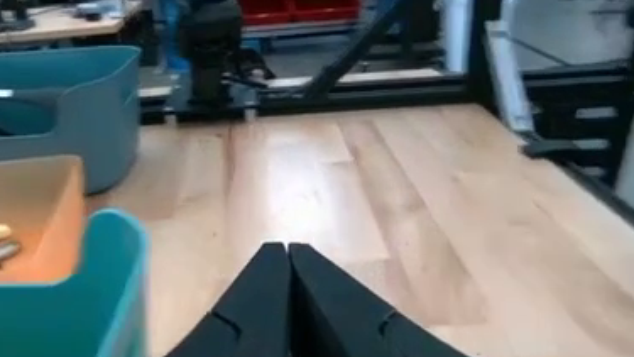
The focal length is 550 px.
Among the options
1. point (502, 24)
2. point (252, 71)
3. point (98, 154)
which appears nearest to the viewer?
point (98, 154)

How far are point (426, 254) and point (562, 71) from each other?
0.523 metres

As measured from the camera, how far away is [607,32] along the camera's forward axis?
13.661ft

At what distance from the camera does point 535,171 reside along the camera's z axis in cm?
60.2

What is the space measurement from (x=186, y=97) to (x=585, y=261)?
0.539 metres

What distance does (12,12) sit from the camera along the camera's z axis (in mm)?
2279

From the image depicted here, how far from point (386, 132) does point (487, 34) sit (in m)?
0.198

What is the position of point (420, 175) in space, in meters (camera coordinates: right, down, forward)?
(0.105, -0.004, 0.595)

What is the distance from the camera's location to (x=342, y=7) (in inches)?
189.57

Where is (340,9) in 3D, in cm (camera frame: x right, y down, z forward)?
(18.8, -146.4, 481.2)

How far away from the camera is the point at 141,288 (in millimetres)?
221

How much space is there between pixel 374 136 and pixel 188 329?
1.308 feet

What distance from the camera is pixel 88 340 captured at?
0.289m

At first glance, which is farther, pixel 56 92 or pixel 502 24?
pixel 502 24

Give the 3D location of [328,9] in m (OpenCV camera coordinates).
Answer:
(0.086, -1.462, 4.791)

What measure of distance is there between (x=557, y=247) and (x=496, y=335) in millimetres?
131

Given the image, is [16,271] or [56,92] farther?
[56,92]

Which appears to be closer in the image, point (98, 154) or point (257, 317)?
point (257, 317)

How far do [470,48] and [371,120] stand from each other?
0.171 meters

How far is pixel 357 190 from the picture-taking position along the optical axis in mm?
562

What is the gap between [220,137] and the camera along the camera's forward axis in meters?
0.705

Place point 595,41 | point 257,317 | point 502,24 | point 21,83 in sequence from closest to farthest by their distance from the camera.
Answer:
point 257,317 → point 21,83 → point 502,24 → point 595,41

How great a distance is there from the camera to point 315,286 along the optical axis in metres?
0.084
